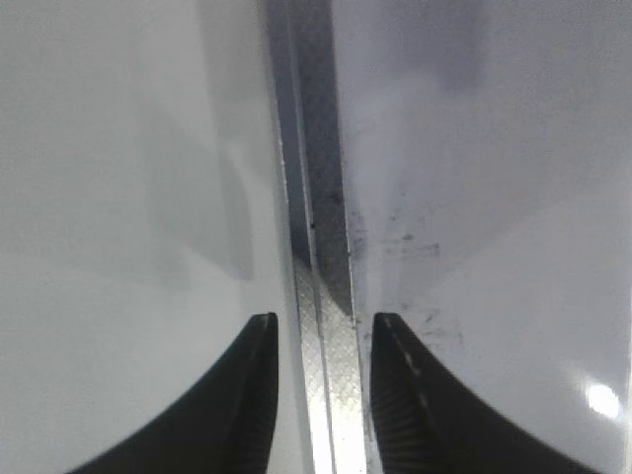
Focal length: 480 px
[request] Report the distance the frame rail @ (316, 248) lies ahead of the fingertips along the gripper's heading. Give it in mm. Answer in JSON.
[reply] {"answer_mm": 21}
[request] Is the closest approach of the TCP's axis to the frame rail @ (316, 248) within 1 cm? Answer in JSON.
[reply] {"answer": false}
